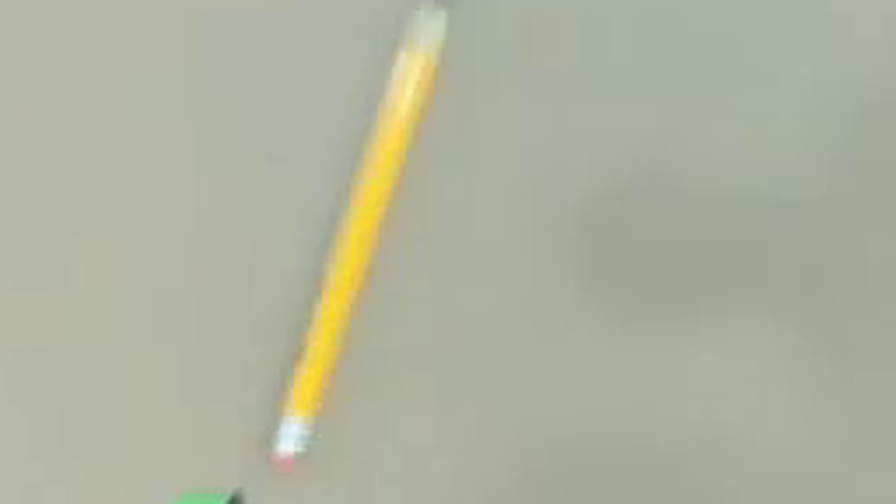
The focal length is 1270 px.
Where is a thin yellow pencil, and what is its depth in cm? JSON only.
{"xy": [414, 68], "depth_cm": 36.2}
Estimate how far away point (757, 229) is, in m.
0.37
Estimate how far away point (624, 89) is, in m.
0.37
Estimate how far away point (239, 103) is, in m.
0.37
